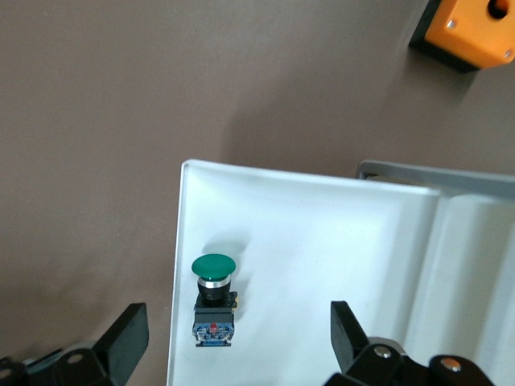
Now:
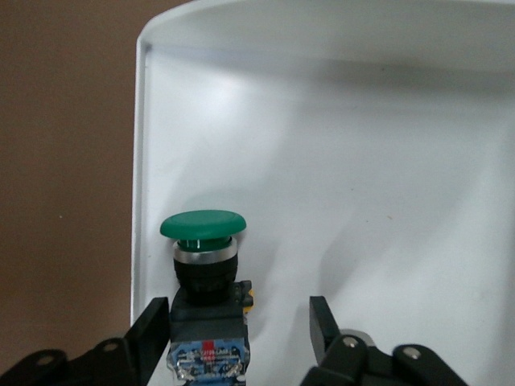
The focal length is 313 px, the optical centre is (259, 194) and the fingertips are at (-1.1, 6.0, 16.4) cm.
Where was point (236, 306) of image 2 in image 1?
[228, 307]
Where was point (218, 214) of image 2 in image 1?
[221, 261]
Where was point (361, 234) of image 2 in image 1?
[301, 268]
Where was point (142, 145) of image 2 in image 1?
[181, 216]
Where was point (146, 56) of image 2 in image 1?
[185, 169]
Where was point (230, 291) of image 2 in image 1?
[225, 299]
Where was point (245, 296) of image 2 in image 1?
[233, 302]
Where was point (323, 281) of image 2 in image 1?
[277, 294]
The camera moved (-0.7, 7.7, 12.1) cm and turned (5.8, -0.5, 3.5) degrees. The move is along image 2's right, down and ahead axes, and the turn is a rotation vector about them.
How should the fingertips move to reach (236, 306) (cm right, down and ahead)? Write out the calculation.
In image 1: (228, 307)
Lens distortion: small
Corrected for the turn = (228, 307) rotated by (-5.8, 0.5, -3.5) degrees = (238, 346)
Shift in y = 346 − 306 = 40 px
Pixels from centre = 346 − 194 = 152 px
Depth = (focal length × move down − pixels from centre × move ahead) ÷ shift = (313 × 7.7 − 152 × 12.1) ÷ 40 = (2410.1 − 1839.2) ÷ 40 = 570.9 ÷ 40 = 14.3 cm
Right of the camera = (x − centre x) × depth ÷ focal length = (236 − 259) × 14.3 ÷ 313 = -1.1 cm
Down from the camera = (y − centre y) × depth ÷ focal length = (306 − 194) × 14.3 ÷ 313 = 5.1 cm
From the fingertips = (right, down, depth) − fingertips = (-1.1, 5.1, 14.3) − (-1.1, 6.0, 16.4) = (0.0, -0.9, -2.1) cm
Between the fingers? maybe
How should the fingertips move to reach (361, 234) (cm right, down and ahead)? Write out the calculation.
In image 1: (301, 268)
Lens distortion: small
Corrected for the turn = (301, 268) rotated by (-5.8, 0.5, -3.5) degrees = (311, 300)
Shift in y = 300 − 234 = 66 px
Pixels from centre = 300 − 194 = 106 px
Depth = (focal length × move down − pixels from centre × move ahead) ÷ shift = (313 × 7.7 − 106 × 12.1) ÷ 66 = (2410.1 − 1282.6) ÷ 66 = 1127.5 ÷ 66 = 17.1 cm
Right of the camera = (x − centre x) × depth ÷ focal length = (361 − 259) × 17.1 ÷ 313 = 5.6 cm
Down from the camera = (y − centre y) × depth ÷ focal length = (234 − 194) × 17.1 ÷ 313 = 2.2 cm
From the fingertips = (right, down, depth) − fingertips = (5.6, 2.2, 17.1) − (-1.1, 6.0, 16.4) = (6.7, -3.8, 0.7) cm
Between the fingers? no
